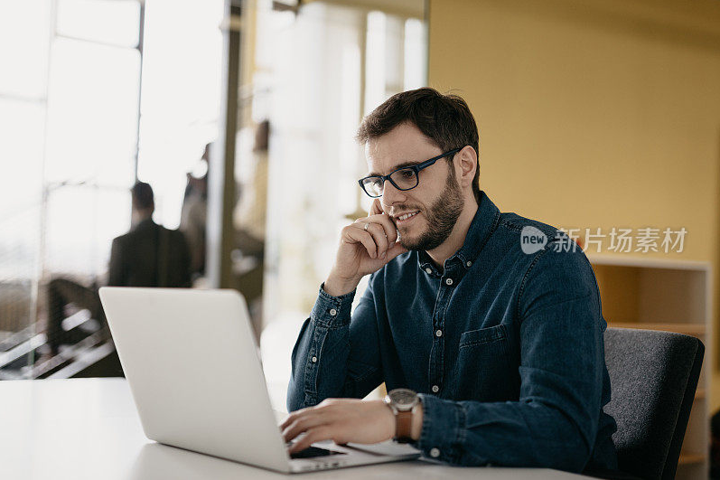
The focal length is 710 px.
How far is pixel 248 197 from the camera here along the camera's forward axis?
163 inches

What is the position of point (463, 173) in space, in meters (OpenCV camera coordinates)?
(0.23, -0.15, 1.58)

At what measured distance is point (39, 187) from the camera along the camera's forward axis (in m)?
3.49

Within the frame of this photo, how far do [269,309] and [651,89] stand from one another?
2.76 m

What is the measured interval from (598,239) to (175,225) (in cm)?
247

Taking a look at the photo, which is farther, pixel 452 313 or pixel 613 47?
pixel 613 47

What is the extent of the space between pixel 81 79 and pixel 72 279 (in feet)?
3.37

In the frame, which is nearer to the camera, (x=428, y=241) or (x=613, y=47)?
(x=428, y=241)

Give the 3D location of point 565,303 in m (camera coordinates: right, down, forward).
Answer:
(0.33, 0.10, 1.15)

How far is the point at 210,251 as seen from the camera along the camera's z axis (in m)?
4.10

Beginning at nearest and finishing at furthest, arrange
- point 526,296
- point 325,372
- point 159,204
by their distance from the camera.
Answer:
1. point 526,296
2. point 325,372
3. point 159,204

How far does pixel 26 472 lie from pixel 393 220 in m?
0.91

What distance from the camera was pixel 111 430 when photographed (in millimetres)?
1158

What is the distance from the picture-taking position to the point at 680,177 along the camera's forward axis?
15.1ft

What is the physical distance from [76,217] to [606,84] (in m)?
3.16

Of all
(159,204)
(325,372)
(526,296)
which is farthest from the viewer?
(159,204)

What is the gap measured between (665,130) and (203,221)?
294 cm

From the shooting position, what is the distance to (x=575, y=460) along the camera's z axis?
3.33ft

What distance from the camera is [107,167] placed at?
374cm

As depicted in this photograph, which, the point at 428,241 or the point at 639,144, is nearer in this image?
the point at 428,241

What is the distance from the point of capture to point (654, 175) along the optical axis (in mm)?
4497

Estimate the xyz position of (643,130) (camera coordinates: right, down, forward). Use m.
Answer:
(1.78, -0.68, 4.47)

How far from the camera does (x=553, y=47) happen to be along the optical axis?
13.9ft
